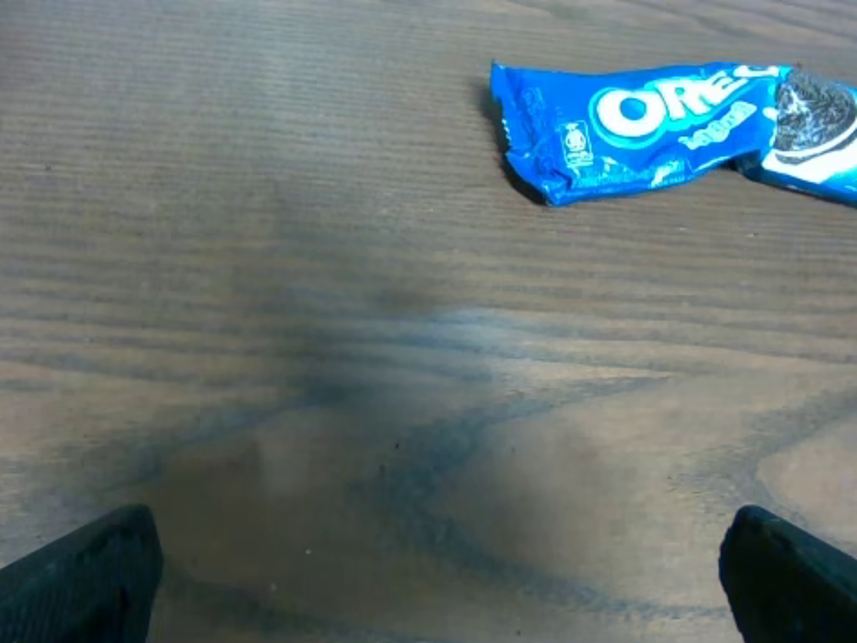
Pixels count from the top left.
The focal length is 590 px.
Q: Is the blue pack at 612,133 sitting left or right of the fingertips?
A: Looks like right.
Q: Quick check: fingertips to the blue pack at 612,133, along the approach axis, how far? Roughly is fine.
A: 0.16 m more.
